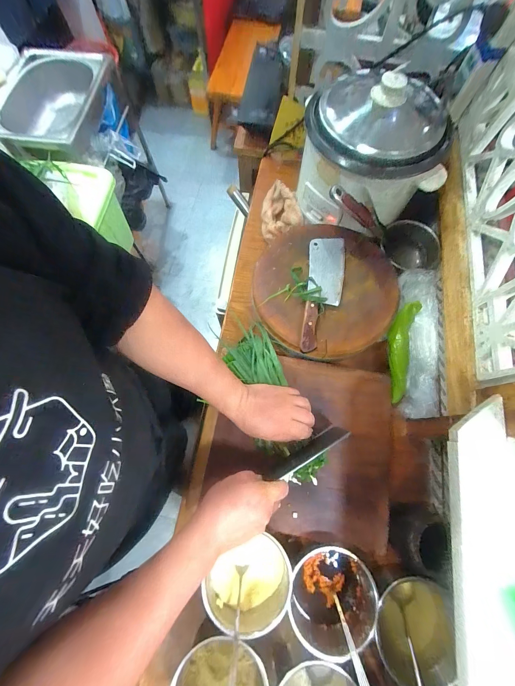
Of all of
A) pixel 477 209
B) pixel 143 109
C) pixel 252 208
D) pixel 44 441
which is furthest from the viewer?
pixel 143 109

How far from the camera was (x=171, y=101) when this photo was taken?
5.420 feet

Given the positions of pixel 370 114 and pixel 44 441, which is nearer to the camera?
pixel 44 441

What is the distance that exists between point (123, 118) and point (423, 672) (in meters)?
2.099

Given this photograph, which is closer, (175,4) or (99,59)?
(99,59)

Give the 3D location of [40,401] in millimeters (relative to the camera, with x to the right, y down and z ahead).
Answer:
(-144, 39, 182)

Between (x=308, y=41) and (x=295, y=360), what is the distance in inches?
26.43

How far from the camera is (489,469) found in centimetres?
34.7

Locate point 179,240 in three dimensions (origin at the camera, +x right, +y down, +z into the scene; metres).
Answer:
(-0.465, -0.614, 1.644)

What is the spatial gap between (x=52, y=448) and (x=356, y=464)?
47.1 centimetres

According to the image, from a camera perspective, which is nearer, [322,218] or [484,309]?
[484,309]

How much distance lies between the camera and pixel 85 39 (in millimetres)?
1453

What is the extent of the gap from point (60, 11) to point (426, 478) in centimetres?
256.5

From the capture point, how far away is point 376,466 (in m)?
0.499

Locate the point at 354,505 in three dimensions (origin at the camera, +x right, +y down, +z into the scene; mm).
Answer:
(169, 282, 479)

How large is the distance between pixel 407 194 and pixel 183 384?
589 mm

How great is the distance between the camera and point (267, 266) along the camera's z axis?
23.61 inches

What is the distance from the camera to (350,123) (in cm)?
53.3

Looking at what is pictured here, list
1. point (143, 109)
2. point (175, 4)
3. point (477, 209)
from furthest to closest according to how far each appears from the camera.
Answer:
point (143, 109) > point (175, 4) > point (477, 209)

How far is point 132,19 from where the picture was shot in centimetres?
135.5

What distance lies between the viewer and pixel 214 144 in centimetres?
170.3

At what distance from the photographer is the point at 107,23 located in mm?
1346

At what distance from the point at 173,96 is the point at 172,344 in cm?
195.4
